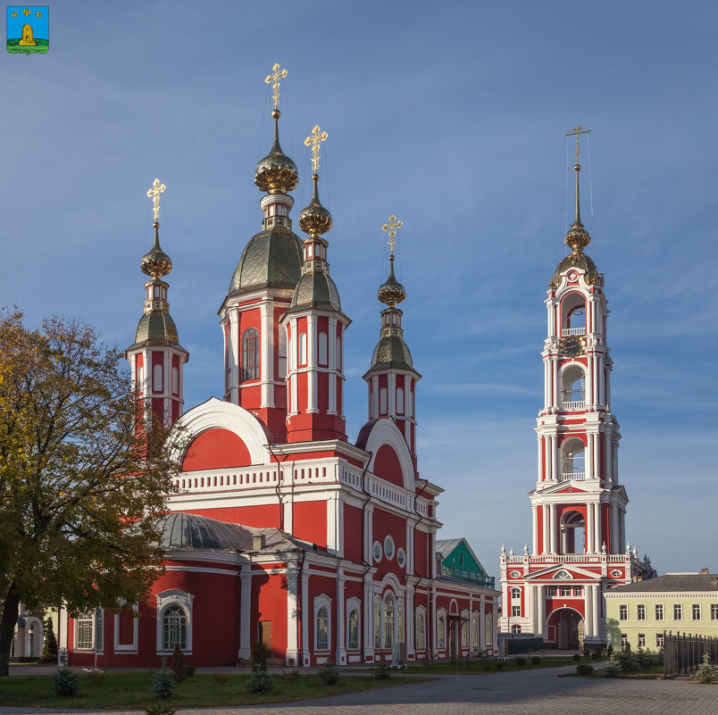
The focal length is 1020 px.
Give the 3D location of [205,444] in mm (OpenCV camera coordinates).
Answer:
(-6031, 3411, 40000)

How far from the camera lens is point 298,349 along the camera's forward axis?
3931 cm

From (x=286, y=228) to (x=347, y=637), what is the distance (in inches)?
737

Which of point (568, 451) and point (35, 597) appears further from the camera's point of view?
point (568, 451)

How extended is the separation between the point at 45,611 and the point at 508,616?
4179cm

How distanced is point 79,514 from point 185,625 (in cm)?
933

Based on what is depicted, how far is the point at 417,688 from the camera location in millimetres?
24297

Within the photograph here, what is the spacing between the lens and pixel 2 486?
24438 millimetres

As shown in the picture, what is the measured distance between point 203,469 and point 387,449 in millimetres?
8431

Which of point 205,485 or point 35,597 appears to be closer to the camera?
point 35,597

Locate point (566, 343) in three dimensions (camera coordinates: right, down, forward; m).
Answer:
(15.64, -1.08, 76.50)

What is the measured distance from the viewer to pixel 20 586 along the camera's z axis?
23984mm

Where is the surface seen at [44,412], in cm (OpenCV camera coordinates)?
(-789, 139, 2545)

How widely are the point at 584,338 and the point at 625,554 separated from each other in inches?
634

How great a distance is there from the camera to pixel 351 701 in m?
21.0

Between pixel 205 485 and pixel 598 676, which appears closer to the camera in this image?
pixel 598 676

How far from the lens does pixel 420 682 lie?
26703 mm

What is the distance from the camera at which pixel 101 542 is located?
1005 inches

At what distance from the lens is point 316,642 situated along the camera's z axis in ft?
115

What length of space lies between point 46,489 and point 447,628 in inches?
1138

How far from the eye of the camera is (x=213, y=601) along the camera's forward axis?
3372 centimetres

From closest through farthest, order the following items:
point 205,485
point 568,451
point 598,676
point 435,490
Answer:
point 598,676, point 205,485, point 435,490, point 568,451

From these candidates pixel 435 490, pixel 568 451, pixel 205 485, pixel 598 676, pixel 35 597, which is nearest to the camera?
pixel 35 597
